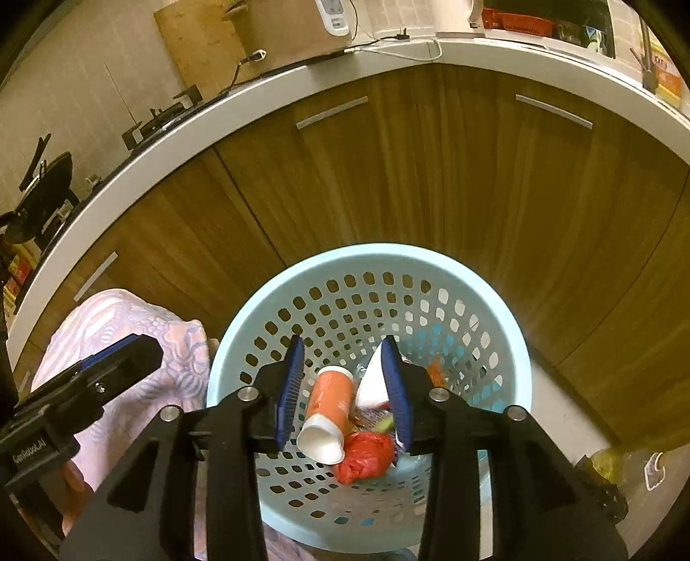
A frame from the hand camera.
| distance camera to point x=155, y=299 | 407mm. |
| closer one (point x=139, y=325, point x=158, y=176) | Point x=139, y=325. |
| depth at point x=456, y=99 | 413mm. |
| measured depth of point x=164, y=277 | 397mm. |
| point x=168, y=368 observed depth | 187mm. |
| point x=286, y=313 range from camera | 285mm. |
